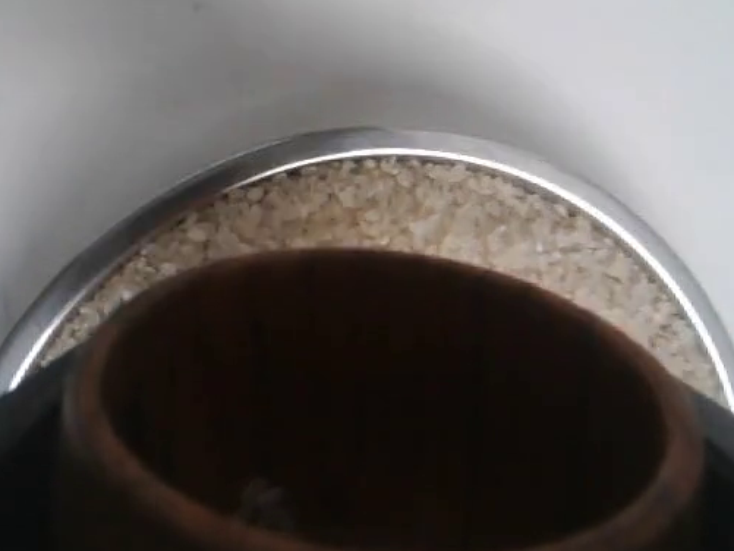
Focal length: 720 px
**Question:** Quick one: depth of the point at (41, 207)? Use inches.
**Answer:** Approximately 8.0 inches.

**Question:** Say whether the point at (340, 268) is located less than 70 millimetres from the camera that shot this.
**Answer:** No.

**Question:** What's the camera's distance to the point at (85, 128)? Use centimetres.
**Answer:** Approximately 20.4 centimetres.

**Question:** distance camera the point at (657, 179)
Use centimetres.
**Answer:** Approximately 25.0 centimetres.

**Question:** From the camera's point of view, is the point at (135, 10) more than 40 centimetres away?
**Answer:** No.

